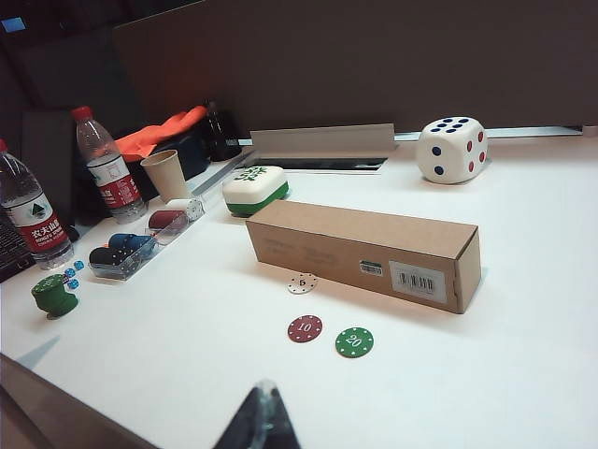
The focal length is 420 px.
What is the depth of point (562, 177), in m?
0.600
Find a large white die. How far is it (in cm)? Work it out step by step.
Pixel: (451, 153)
Edge pixels: (417, 150), (487, 150)
Size in pixels = 487 - 417 = 70 px
Real size: about 10.5 cm
Distance = focal length * real size / size in pixels = 420 * 10.5 / 70 = 63.0 cm
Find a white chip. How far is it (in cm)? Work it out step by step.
Pixel: (302, 282)
Edge pixels: (289, 283), (317, 283)
Size in pixels = 317 - 289 = 28 px
Real size: about 3.7 cm
Distance = focal length * real size / size in pixels = 420 * 3.7 / 28 = 55.5 cm
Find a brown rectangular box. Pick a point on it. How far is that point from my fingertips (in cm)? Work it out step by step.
Where the fingertips would meet: at (264, 388), depth: about 9.6 cm
Brown rectangular box: at (422, 261), depth: about 42.2 cm
Ahead = object depth - fingertip depth = 42.2 - 9.6 = 32.6 cm
Right of the fingertips: about 12.6 cm
Down from the fingertips: about 0.1 cm
Total distance = sqrt(ahead^2 + right^2 + down^2) = sqrt(32.6^2 + 12.6^2 + 0.1^2) = 35.0 cm
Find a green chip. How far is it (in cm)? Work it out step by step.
Pixel: (356, 340)
Edge pixels: (335, 342), (373, 342)
Size in pixels = 373 - 335 = 38 px
Real size: about 3.8 cm
Distance = focal length * real size / size in pixels = 420 * 3.8 / 38 = 42.0 cm
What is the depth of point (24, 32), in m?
2.670
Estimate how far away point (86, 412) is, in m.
0.445
